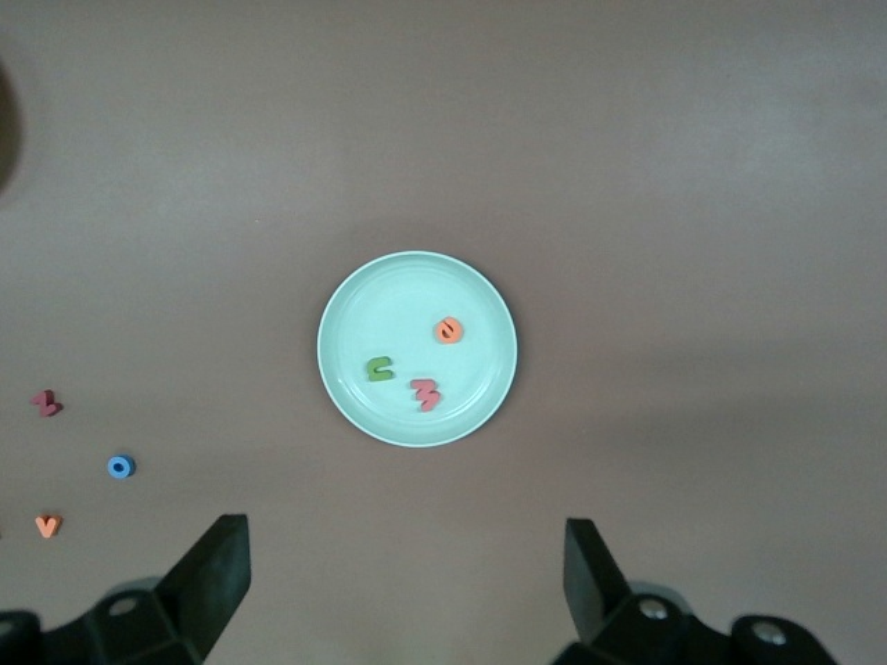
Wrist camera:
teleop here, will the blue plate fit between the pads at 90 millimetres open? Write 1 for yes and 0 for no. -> 0
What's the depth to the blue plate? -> Roughly 550 millimetres.
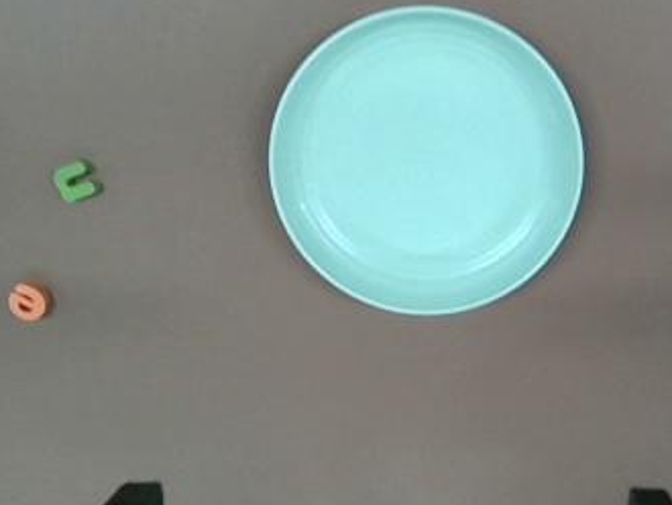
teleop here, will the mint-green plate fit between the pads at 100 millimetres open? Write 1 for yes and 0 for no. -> 0
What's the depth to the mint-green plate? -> Roughly 516 millimetres.
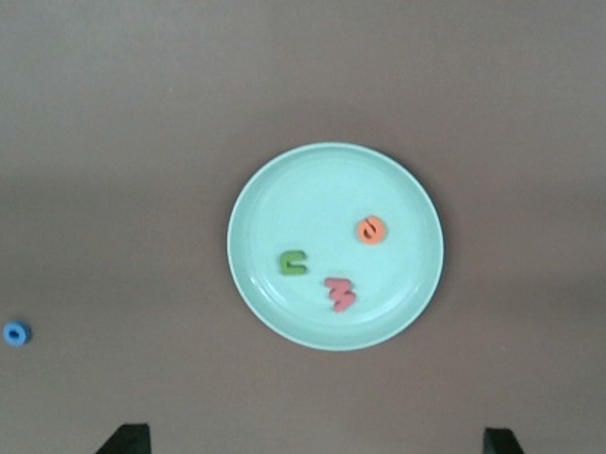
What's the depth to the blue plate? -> Roughly 528 millimetres.
